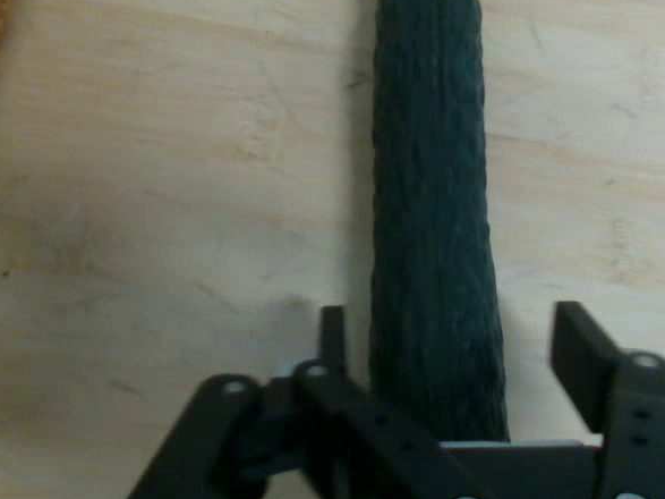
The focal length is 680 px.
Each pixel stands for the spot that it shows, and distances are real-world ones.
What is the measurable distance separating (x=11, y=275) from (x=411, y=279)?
0.116m

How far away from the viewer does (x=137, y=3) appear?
0.232 metres

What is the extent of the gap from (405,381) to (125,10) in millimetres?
152

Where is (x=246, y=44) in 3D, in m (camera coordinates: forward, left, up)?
(0.232, 0.029, 0.069)

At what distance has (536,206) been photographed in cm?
22.6

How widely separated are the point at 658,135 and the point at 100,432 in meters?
0.205

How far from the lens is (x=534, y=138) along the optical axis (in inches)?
9.19

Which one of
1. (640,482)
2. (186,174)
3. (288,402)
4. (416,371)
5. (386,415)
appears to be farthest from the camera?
(186,174)

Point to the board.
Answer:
(147, 191)

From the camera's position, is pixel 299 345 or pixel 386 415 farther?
pixel 299 345

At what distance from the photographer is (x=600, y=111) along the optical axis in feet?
0.785

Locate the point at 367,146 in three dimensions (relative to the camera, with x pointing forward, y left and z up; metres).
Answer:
(0.226, -0.012, 0.034)

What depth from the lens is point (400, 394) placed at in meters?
0.184

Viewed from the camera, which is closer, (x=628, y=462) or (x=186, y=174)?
(x=628, y=462)

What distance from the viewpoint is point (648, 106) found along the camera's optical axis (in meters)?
0.242

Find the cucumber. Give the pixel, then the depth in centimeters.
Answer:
(433, 191), 19.7 centimeters

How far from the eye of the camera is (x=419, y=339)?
7.29 inches

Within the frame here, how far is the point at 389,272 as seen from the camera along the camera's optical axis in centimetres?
19.4

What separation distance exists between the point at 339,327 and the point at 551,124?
11.6 cm
